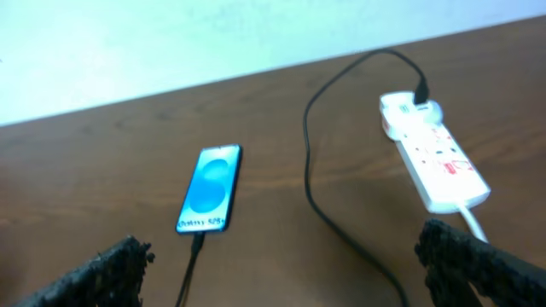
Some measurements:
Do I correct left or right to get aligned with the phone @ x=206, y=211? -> Left.
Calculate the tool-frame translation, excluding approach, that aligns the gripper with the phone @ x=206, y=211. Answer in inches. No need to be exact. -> Left: 4 inches, down: 6 inches.
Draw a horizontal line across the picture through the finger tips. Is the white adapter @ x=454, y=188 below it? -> No.
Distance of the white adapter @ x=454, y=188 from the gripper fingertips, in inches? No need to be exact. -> 11 inches.
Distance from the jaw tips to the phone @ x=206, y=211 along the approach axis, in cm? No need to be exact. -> 24 centimeters.
